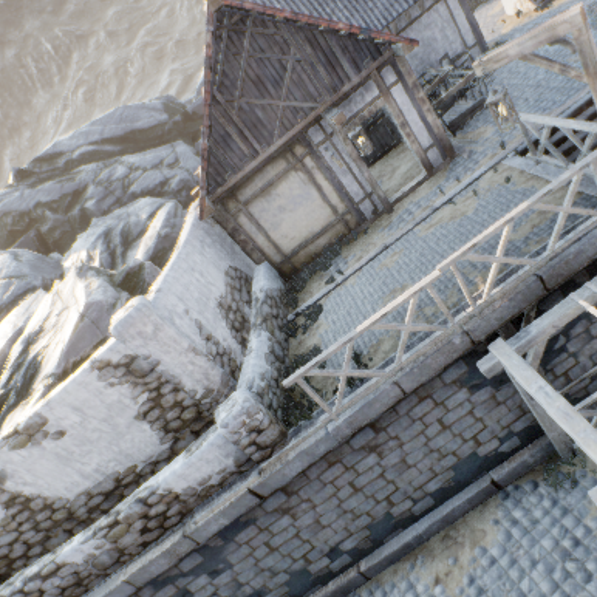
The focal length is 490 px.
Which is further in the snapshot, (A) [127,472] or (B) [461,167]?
(B) [461,167]

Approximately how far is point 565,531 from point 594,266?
176 inches

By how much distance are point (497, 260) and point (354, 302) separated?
3889mm

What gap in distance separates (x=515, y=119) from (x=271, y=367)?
6143 mm

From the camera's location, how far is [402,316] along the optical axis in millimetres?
9208

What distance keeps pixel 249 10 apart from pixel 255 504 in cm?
950

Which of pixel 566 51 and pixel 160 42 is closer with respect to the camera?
pixel 566 51

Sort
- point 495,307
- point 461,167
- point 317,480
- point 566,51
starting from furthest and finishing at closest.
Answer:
1. point 566,51
2. point 461,167
3. point 317,480
4. point 495,307

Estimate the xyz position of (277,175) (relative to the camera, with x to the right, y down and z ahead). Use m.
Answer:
(-0.42, -2.94, 12.50)

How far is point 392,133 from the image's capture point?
53.7 ft

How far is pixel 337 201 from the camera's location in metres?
13.0

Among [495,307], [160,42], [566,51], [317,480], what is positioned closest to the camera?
[495,307]

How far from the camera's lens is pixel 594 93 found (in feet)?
21.8

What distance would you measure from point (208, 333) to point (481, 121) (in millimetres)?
9566

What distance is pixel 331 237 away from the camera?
13335 mm

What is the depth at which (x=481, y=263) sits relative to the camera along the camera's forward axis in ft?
28.9

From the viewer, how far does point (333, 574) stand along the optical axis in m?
9.37

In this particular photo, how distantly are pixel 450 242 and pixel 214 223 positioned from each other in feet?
20.1

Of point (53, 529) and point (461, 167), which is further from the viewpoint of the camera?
point (461, 167)

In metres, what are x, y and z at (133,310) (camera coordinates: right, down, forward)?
(-2.59, 0.23, 8.38)

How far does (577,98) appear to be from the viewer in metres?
10.9

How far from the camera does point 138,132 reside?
1199 inches

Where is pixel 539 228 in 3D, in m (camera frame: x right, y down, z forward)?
(4.30, -1.24, 8.47)
